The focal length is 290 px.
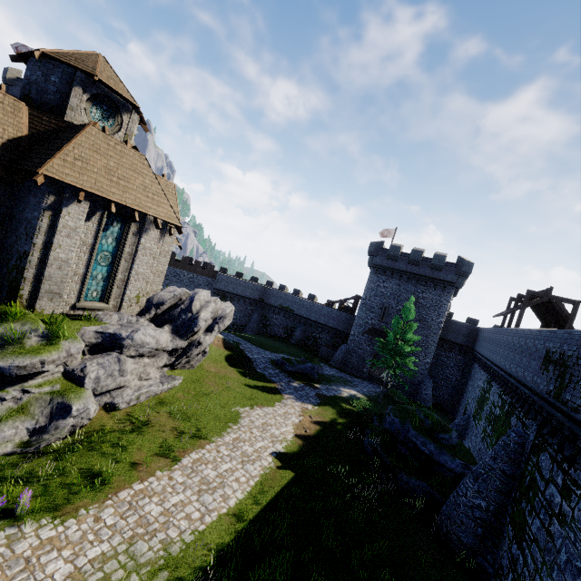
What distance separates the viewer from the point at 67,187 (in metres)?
12.5

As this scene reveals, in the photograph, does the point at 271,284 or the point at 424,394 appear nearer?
the point at 424,394

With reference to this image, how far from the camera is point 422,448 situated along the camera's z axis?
54.0 ft

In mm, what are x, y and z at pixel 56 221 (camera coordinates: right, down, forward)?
(-10134, -3011, 12594)

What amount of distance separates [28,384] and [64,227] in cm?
660

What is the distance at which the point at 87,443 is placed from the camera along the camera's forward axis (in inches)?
453

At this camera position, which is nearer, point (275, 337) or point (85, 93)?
point (85, 93)

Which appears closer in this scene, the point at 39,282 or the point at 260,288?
the point at 39,282

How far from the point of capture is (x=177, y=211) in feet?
70.2

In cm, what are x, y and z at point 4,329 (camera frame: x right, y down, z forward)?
(-1062, 143, 1080)

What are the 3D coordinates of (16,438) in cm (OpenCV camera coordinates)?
(-980, 531, 1040)

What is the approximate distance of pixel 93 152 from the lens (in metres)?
13.8

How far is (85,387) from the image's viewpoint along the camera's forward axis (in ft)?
40.0

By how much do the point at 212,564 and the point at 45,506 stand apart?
17.7 feet

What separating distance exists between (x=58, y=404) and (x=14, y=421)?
4.21 feet

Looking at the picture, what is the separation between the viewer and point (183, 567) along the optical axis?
8.43 m

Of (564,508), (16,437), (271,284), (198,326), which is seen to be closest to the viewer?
(564,508)

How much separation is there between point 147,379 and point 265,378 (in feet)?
38.3

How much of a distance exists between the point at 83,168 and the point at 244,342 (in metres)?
24.8

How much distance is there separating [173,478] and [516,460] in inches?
555

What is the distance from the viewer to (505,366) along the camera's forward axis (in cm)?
1719

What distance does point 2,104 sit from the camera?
1318 cm

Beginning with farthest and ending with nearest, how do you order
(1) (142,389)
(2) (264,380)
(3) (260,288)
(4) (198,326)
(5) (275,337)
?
(3) (260,288) > (5) (275,337) > (2) (264,380) > (4) (198,326) > (1) (142,389)
